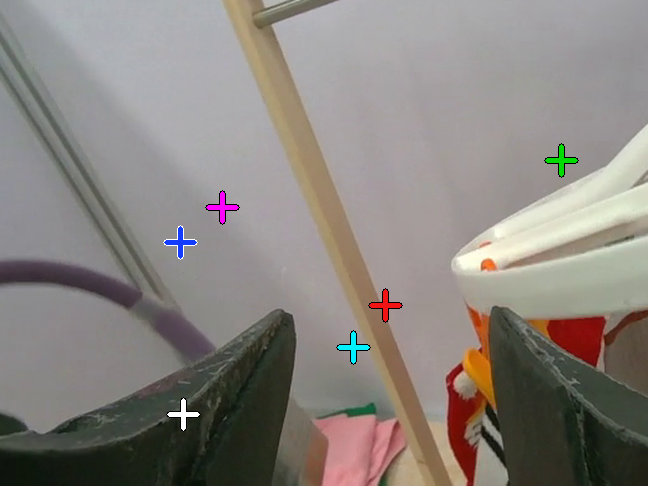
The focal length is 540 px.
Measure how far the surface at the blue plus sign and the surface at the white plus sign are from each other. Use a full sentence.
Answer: Measured in 3D, the distance from the surface at the blue plus sign to the surface at the white plus sign is 31 in.
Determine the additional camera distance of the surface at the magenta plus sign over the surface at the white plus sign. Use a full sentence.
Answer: Relative to the surface at the white plus sign, the surface at the magenta plus sign is further back by 27 in.
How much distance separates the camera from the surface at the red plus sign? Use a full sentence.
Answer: Measured from the camera, the surface at the red plus sign is 29 in away.
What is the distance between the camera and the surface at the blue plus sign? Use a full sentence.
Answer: The camera sees the surface at the blue plus sign at a depth of 34 in.
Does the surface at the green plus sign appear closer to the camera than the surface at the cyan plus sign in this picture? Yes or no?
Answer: Yes.
